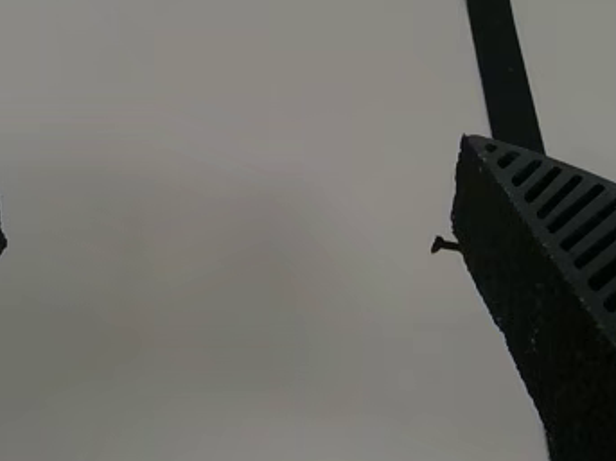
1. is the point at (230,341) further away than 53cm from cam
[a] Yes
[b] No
b
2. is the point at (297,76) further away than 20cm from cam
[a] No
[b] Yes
b
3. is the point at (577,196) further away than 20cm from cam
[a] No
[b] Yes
a
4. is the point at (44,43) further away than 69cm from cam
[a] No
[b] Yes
a
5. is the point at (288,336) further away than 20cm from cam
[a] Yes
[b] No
a
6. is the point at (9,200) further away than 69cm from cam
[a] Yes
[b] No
b
